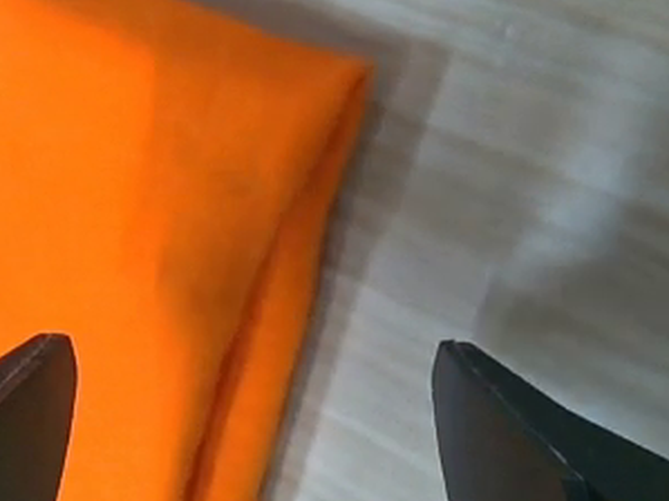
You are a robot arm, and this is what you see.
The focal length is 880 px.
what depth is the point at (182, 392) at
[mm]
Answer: It's roughly 170 mm from the lens.
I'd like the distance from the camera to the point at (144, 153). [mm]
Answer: That's 154 mm.
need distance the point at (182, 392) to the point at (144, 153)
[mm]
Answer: 48 mm
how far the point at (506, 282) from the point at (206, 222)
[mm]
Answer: My estimate is 53 mm.
